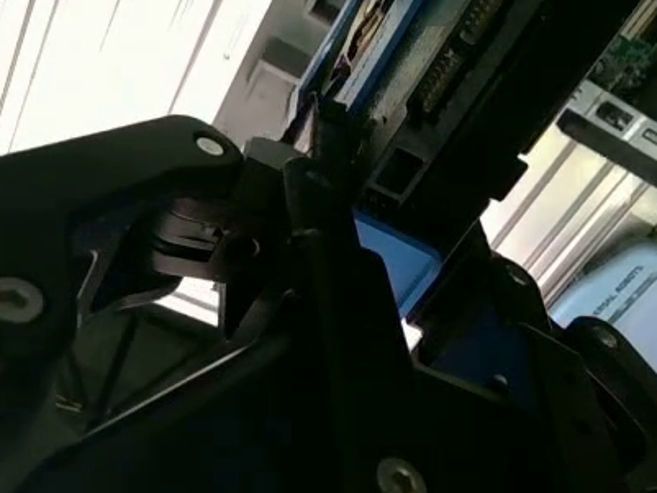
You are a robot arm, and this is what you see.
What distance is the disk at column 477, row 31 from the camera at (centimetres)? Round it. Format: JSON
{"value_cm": 11}
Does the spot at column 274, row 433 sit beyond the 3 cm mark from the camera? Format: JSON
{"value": true}
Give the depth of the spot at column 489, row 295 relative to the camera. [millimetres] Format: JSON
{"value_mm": 119}
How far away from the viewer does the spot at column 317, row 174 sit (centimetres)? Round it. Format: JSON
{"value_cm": 12}
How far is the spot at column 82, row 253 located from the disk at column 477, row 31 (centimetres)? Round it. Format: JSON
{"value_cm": 8}
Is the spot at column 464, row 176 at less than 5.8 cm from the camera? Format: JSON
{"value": false}
